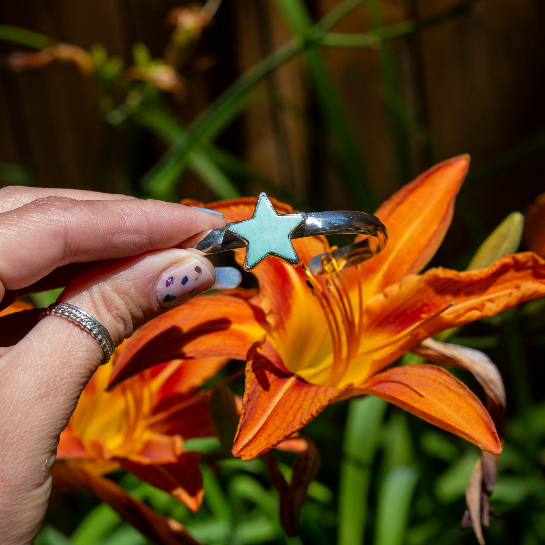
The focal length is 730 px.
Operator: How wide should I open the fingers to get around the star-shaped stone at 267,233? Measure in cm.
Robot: Roughly 2.1 cm.
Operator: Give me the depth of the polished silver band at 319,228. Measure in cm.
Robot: Roughly 20.1 cm.
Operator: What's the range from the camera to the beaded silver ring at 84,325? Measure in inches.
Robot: Roughly 7.6 in.
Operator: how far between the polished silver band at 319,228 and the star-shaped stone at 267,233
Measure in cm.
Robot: Roughly 1.4 cm.
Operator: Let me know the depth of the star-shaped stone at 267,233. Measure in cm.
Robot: Roughly 20.1 cm.
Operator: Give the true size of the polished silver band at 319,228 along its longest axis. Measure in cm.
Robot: Roughly 5.4 cm.
